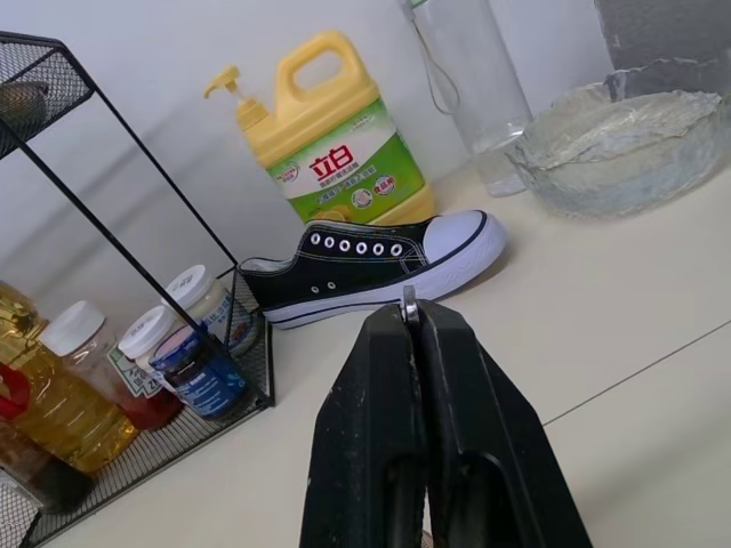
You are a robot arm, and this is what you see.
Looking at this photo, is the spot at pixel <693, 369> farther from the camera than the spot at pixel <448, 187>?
No
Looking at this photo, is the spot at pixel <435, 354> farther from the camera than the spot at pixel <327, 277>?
No
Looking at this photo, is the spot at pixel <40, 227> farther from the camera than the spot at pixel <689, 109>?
Yes
